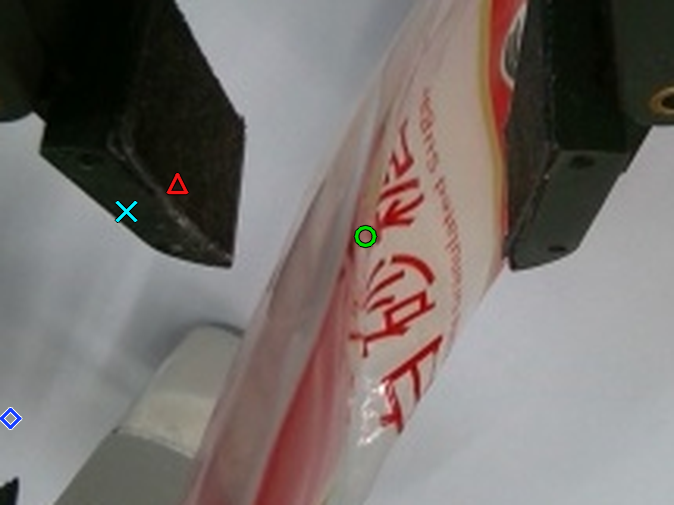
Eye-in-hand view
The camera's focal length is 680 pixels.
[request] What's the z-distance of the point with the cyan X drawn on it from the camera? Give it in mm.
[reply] ~93 millimeters
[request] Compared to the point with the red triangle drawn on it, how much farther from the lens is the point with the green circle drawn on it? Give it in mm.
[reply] ~30 millimeters
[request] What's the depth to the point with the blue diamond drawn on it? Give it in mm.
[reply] ~451 millimeters
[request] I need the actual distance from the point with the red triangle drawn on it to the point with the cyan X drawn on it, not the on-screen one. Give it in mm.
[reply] ~7 millimeters
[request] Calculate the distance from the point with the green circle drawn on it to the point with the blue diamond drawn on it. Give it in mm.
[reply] ~398 millimeters
